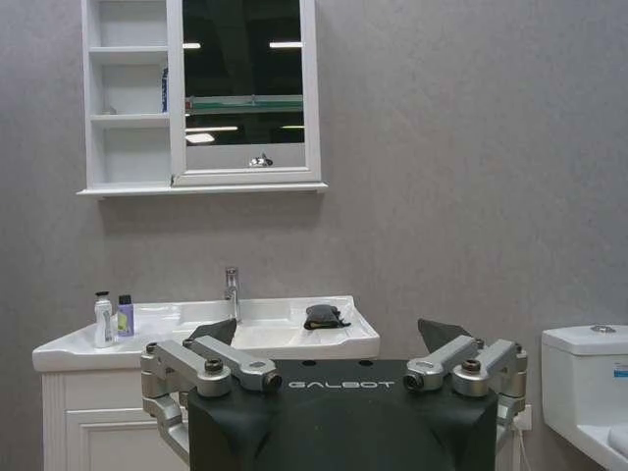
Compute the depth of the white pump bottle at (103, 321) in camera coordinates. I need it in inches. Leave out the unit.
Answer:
38.4
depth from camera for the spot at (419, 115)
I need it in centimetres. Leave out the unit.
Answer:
128.7
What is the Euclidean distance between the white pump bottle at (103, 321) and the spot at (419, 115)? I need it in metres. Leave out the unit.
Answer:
1.138
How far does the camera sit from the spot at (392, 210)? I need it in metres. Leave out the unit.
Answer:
1.290
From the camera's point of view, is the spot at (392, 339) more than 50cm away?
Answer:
Yes.
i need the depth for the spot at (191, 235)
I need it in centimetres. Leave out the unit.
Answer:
128.3
